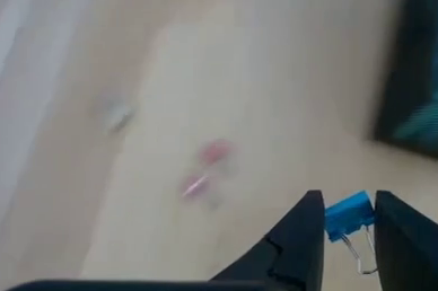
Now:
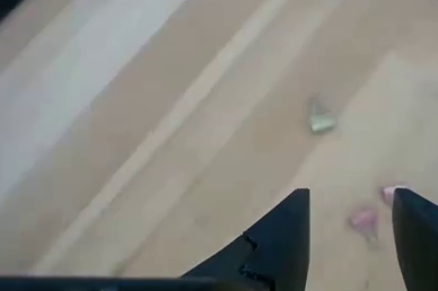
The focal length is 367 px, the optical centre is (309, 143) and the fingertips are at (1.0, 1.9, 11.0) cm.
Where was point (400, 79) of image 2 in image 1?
[181, 47]
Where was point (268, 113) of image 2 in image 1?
[56, 127]
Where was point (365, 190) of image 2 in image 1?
[186, 160]
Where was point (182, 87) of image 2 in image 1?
out of view
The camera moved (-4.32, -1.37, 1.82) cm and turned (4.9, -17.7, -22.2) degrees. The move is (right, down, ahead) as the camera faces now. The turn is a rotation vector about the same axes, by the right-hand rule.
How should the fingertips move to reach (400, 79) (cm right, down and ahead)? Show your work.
Same point in image 1: (181, 47)
Lens distortion: small
Corrected for the turn = (181, 47) rotated by (-4.9, 17.7, 22.2) degrees = (334, 65)
Parallax in x = 334 - 400 = -66 px
Pixels from centre = 334 - 309 = 25 px
Depth = (focal length * move right - pixels from centre * move ahead) / parallax = (367 * (-4.32) - 25 * 1.82) / (-66) = (-1585.44 - 45.5) / (-66) = -1630.94 / (-66) = 24.7 cm
Right of the camera = (x - centre x) * depth / focal length = (400 - 309) * 24.7 / 367 = 6.1 cm
Down from the camera = (y - centre y) * depth / focal length = (79 - 143) * 24.7 / 367 = -4.3 cm
From the fingertips = (right, down, depth) - fingertips = (6.1, -4.3, 24.7) - (1.0, 1.9, 11.0) = (5.1, -6.2, 13.7) cm
If I closed now, would that point be between the fingertips? no
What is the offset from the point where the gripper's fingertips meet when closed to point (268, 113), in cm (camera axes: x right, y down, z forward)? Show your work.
Same point in image 1: (56, 127)
Lens distortion: small
Corrected for the turn = (56, 127) rotated by (-4.9, 17.7, 22.2) degrees = (211, 97)
Parallax in x = 211 - 268 = -57 px
Pixels from centre = 211 - 309 = -98 px
Depth = (focal length * move right - pixels from centre * move ahead) / parallax = (367 * (-4.32) - (-98) * 1.82) / (-57) = (-1585.44 - (-178.36)) / (-57) = -1407.08 / (-57) = 24.7 cm
Right of the camera = (x - centre x) * depth / focal length = (268 - 309) * 24.7 / 367 = -2.8 cm
Down from the camera = (y - centre y) * depth / focal length = (113 - 143) * 24.7 / 367 = -2.0 cm
From the fingertips = (right, down, depth) - fingertips = (-2.8, -2.0, 24.7) - (1.0, 1.9, 11.0) = (-3.8, -3.9, 13.7) cm
If I closed now, would that point be between the fingertips? no
